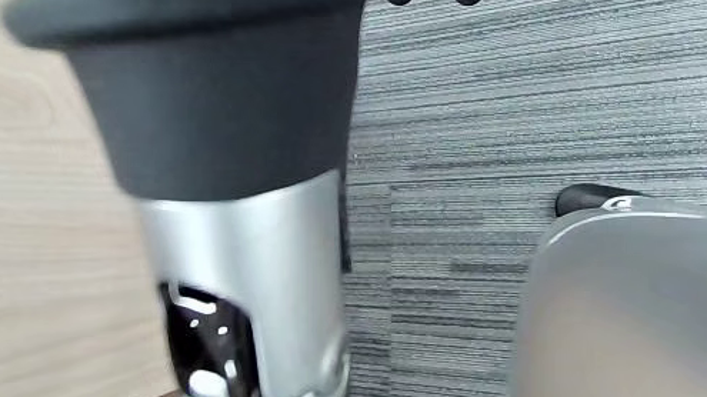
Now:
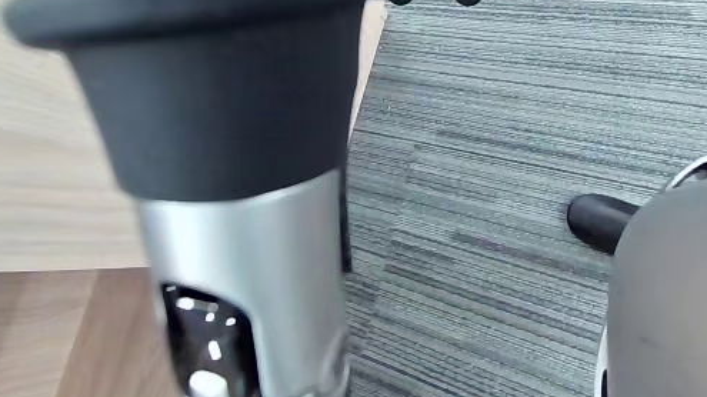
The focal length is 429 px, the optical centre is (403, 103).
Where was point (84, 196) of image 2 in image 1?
[52, 357]
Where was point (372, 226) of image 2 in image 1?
[368, 280]
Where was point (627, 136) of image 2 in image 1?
[589, 127]
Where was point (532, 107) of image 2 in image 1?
[493, 122]
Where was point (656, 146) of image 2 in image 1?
[618, 130]
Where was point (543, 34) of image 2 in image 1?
[485, 49]
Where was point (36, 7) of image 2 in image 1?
on the gripper
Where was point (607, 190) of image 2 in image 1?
[585, 184]
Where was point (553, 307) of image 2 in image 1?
hidden
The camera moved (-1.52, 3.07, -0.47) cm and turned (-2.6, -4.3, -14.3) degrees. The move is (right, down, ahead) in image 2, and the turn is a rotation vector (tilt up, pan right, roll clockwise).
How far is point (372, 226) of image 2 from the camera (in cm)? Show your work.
Same point in image 1: (368, 280)
Lens distortion: small
With the camera's turn undone = (368, 280) rotated by (2.6, 4.3, 14.3) degrees = (361, 247)
Parallax in y = 247 − 226 = 21 px
Pixels from centre = 247 − 103 = 144 px
Depth = (focal length × move down − pixels from centre × move ahead) ÷ parallax = (429 × 3.07 − 144 × (-0.47)) ÷ 21 = (1317.03 − (-67.68)) ÷ 21 = 1384.71 ÷ 21 = 65.9 cm
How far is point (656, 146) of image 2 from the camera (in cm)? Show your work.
Same point in image 1: (618, 130)
Lens distortion: small
With the camera's turn undone = (618, 130) rotated by (2.6, 4.3, 14.3) degrees = (647, 170)
Parallax in y = 170 − 146 = 24 px
Pixels from centre = 170 − 103 = 67 px
Depth = (focal length × move down − pixels from centre × move ahead) ÷ parallax = (429 × 3.07 − 67 × (-0.47)) ÷ 24 = (1317.03 − (-31.49)) ÷ 24 = 1348.52 ÷ 24 = 56.2 cm
